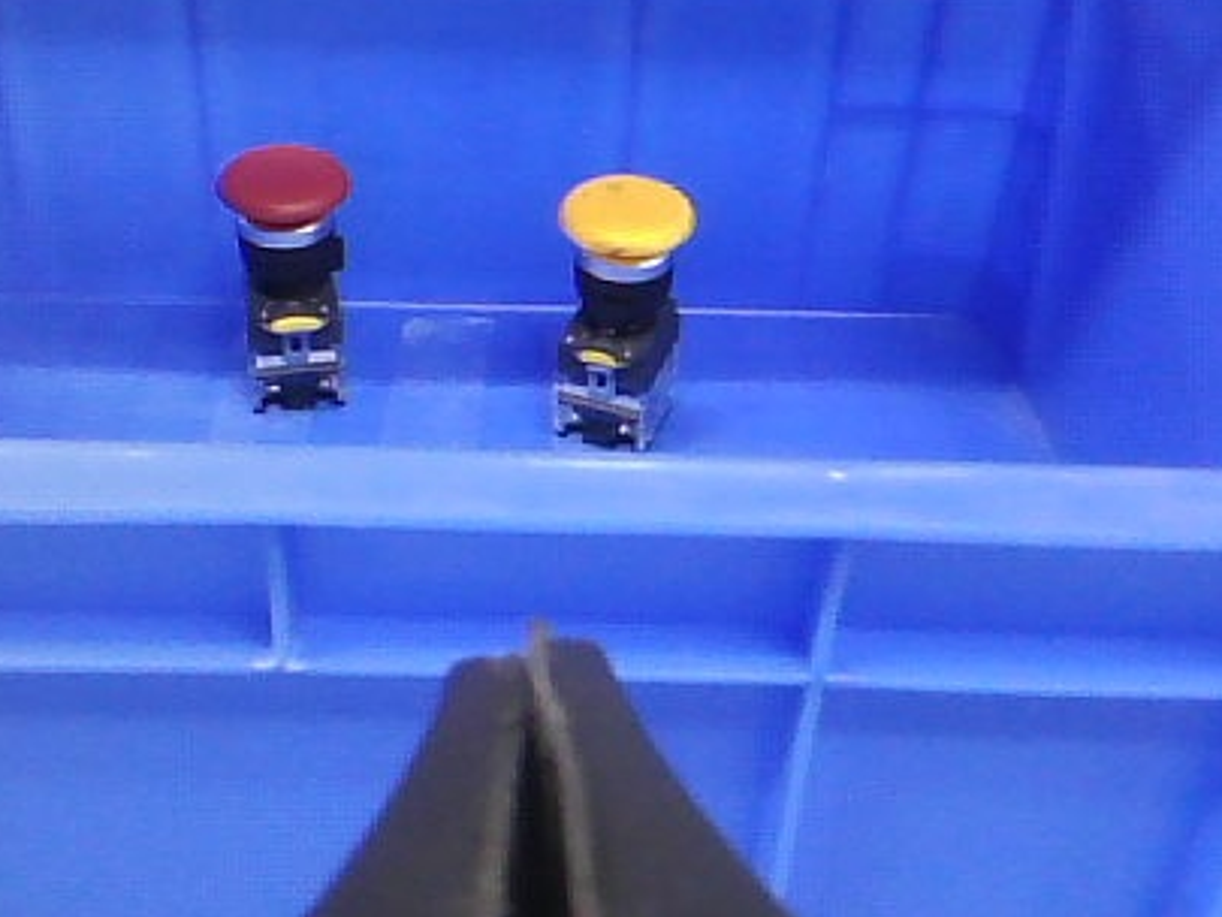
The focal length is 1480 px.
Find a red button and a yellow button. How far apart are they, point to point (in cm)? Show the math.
Red button: pixel (285, 185), depth ≈ 43.5 cm
Yellow button: pixel (626, 218), depth ≈ 42.0 cm
Offset across the image ≈ 9.9 cm
Depth offset = 43.5 − 42.0 = 1.5 cm
Total distance = √(offset across the image² + depth offset²) = √(9.9² + 1.5²) = 10.0 cm
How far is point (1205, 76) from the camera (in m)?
0.38
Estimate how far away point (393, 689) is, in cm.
19.7
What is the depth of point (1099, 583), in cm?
18.6
